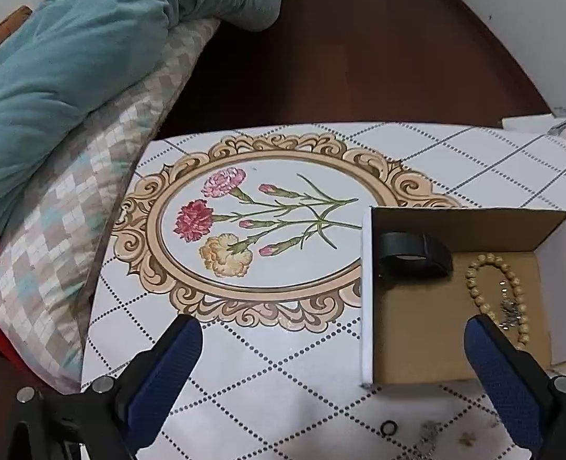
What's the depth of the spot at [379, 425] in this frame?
I'd estimate 20.4 cm.
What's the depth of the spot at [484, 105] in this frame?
I'd estimate 93.3 cm.
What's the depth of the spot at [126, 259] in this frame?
I'd estimate 31.4 cm.
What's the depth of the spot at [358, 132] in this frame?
I'd estimate 34.4 cm.
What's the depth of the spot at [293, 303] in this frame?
I'd estimate 26.5 cm.
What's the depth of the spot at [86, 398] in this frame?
I'd estimate 6.5 cm.
